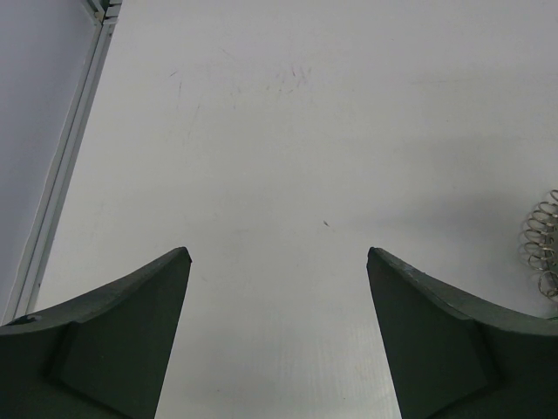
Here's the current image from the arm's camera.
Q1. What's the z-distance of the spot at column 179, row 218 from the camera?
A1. I'd estimate 35.8 cm.

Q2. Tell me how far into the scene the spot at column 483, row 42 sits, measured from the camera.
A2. Its depth is about 40.8 cm.

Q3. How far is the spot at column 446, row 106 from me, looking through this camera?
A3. I'd estimate 37.6 cm.

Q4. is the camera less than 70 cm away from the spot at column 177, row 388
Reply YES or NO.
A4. YES

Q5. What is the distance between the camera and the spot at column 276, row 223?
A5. The spot at column 276, row 223 sits about 34.4 cm away.

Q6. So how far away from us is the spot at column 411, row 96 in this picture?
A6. About 38.6 cm.

